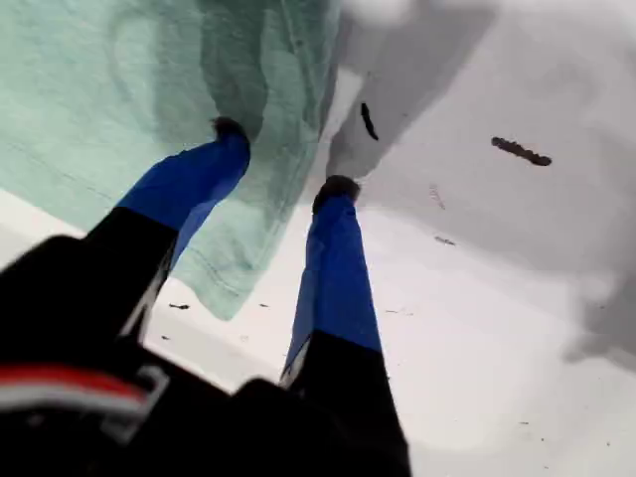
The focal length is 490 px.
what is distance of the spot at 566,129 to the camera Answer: From where the picture was taken, the spot at 566,129 is about 13.1 cm away.
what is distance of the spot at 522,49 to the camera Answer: From where the picture was taken, the spot at 522,49 is about 12.2 cm away.
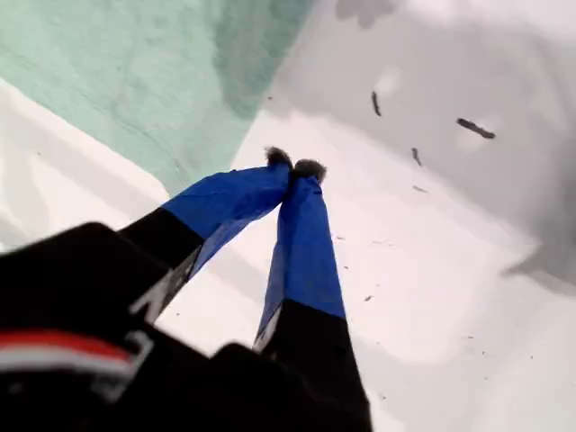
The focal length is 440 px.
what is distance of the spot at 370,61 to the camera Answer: From where the picture was taken, the spot at 370,61 is about 18.6 cm away.
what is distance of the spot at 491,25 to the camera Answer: From where the picture was taken, the spot at 491,25 is about 16.2 cm away.
